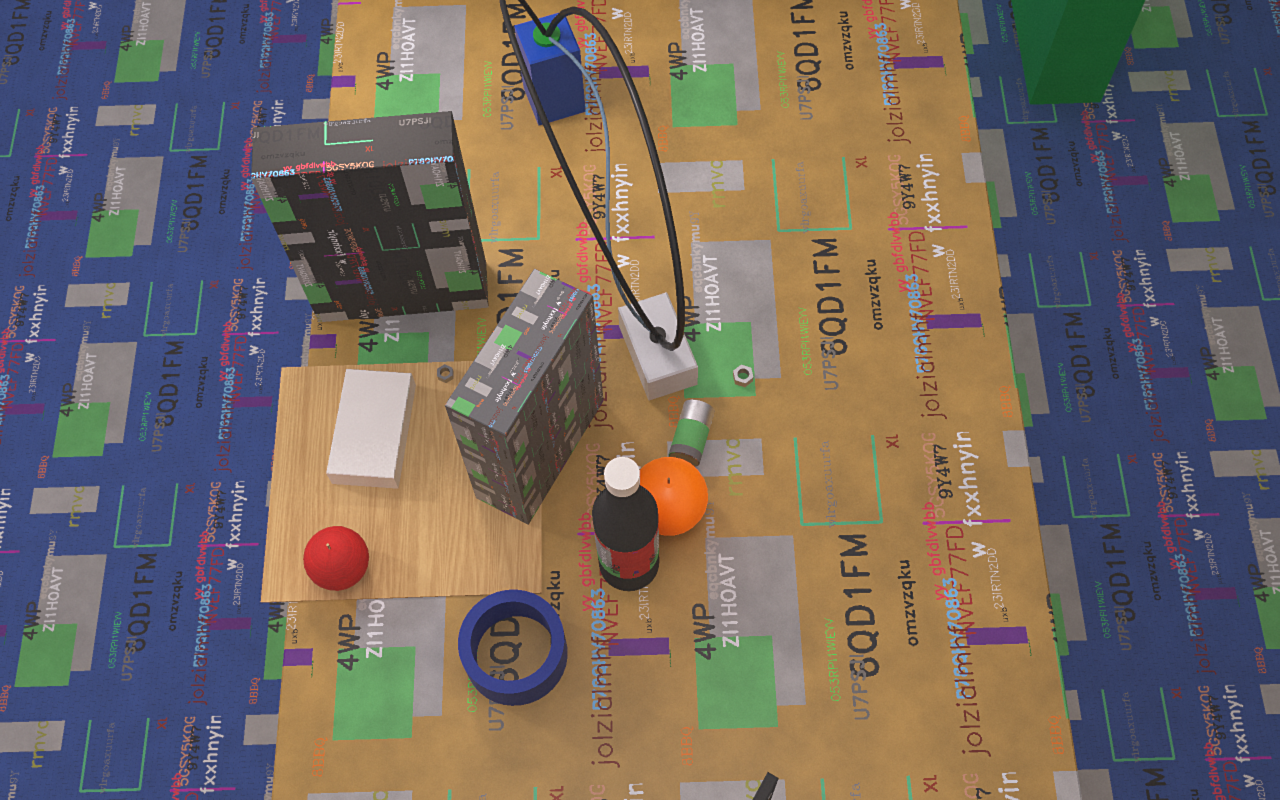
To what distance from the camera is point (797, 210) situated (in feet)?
5.20

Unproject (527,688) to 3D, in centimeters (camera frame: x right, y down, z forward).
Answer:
(-10.4, 26.6, 131.2)

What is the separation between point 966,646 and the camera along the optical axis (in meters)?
1.37

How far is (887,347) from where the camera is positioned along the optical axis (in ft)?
4.95

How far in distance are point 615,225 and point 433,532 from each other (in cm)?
40.4

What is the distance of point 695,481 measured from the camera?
138.0 centimetres

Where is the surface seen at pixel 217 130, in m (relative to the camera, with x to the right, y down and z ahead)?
(-0.806, -0.514, 2.716)

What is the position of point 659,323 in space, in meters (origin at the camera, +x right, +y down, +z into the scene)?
(0.020, -0.079, 1.476)

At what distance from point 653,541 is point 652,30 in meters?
0.69

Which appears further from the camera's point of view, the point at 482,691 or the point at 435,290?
the point at 435,290

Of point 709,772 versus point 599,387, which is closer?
point 709,772

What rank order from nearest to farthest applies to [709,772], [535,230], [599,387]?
[709,772]
[599,387]
[535,230]

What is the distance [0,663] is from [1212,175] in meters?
2.27

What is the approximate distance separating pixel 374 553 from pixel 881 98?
2.545ft

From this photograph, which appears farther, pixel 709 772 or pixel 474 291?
pixel 474 291

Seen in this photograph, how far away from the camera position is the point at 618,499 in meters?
1.22

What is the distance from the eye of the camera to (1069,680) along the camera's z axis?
2230 mm

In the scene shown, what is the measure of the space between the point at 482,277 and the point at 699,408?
0.881 feet

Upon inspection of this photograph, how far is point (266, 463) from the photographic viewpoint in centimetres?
241.6

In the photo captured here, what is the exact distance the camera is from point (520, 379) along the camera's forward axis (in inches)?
49.25

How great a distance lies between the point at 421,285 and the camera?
148.5 cm

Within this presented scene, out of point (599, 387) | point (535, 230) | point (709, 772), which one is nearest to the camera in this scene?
point (709, 772)

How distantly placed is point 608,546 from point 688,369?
242mm
